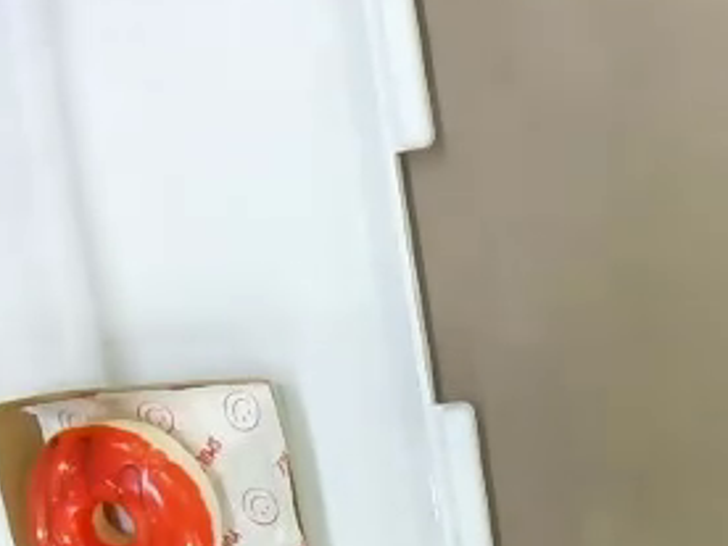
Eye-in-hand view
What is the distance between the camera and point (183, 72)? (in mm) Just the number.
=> 393
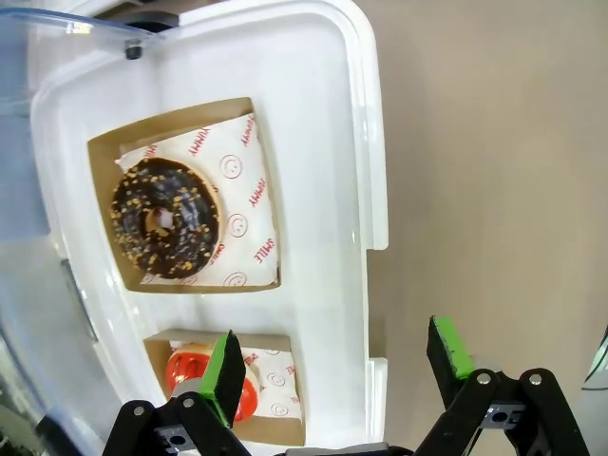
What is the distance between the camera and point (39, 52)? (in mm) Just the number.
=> 224
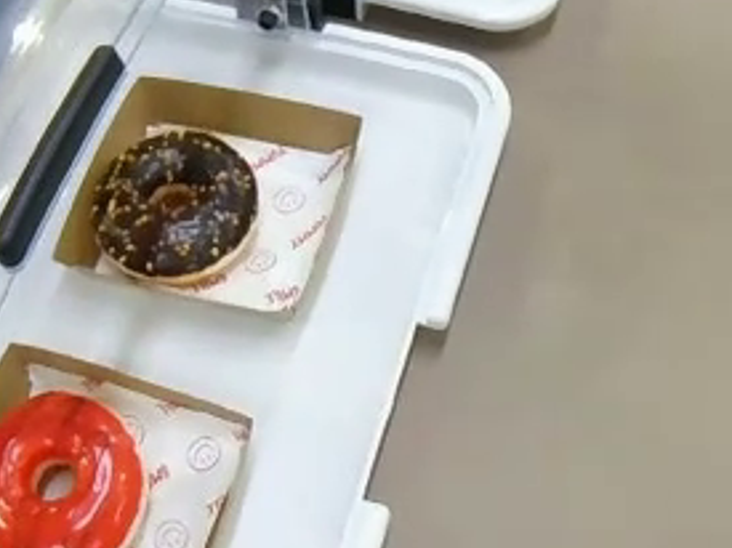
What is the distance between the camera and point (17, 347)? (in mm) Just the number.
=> 484
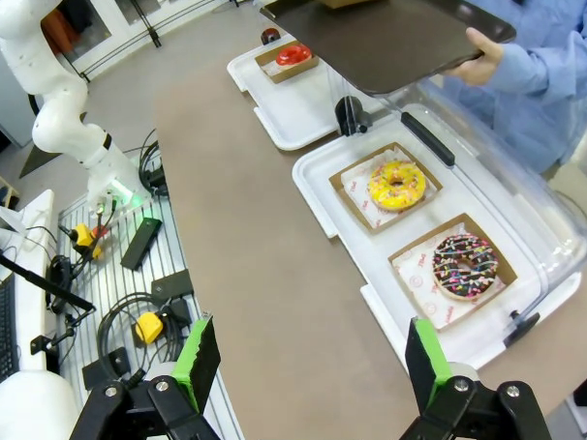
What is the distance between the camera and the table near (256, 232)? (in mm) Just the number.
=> 609
